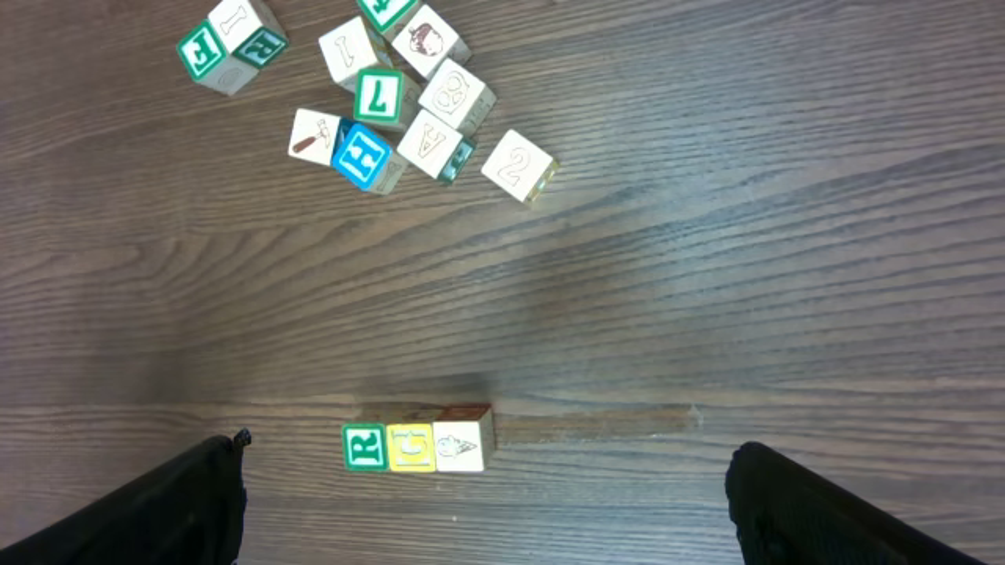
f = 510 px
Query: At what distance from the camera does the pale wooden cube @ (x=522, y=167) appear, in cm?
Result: 28 cm or so.
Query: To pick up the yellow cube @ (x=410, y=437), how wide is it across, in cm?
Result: Around 3 cm across.
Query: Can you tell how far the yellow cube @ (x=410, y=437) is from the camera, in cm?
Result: Estimated at 31 cm.
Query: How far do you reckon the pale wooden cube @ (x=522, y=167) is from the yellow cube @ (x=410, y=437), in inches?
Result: Around 7 in.
